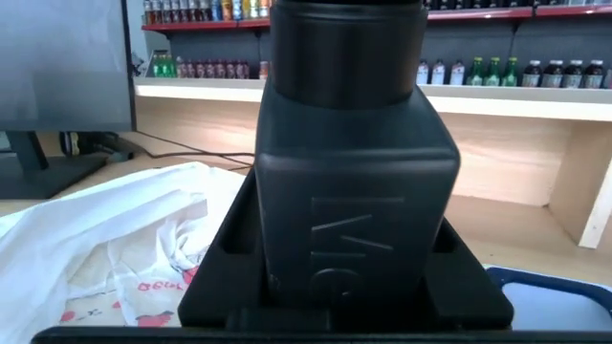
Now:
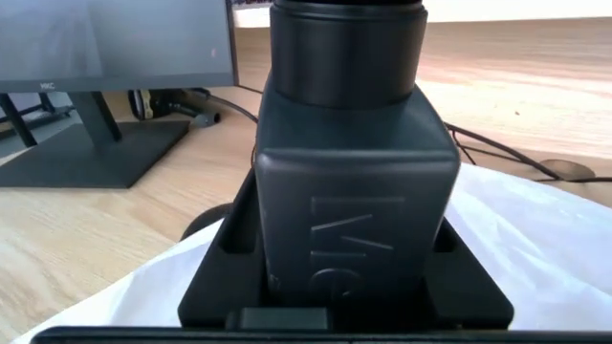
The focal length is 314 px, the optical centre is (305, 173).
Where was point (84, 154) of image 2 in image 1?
[14, 177]
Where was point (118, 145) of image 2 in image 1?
[43, 172]
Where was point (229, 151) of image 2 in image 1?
hidden
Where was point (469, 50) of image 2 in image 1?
hidden
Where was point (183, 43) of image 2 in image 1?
[98, 103]
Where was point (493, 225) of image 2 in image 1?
[230, 199]
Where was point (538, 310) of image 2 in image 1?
hidden
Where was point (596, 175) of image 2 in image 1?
hidden
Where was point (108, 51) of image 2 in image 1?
[43, 104]
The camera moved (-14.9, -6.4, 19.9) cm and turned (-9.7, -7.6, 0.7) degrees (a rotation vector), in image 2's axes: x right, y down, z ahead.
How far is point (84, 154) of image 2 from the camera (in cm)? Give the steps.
Match in image 1: (14, 177)
Lens distortion: small
Corrected for the turn = (14, 177) rotated by (9.7, 7.6, -0.7) degrees = (81, 129)
Shift in y = 129 - 154 = -25 px
Pixels from centre = 129 - 173 = -44 px
Depth = (focal length * move down - pixels from centre * move ahead) / shift = (314 * (-6.4) - (-44) * 19.9) / (-25) = (-2009.6 - (-875.6)) / (-25) = -1134 / (-25) = 45.4 cm
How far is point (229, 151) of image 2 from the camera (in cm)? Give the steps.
Match in image 1: hidden, so can't triangulate
Depth: about 43.7 cm
